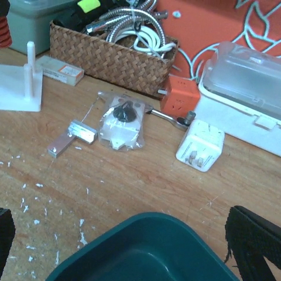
the orange cube at pixel (181, 99) forward offset from the fingertips along the gripper's axis: 35.8 cm
distance from fingertips to the metal bracket at pixel (72, 136): 27.3 cm
closest to end effector among the white plug at pixel (200, 145) and the bare pegs at pixel (30, 55): The white plug
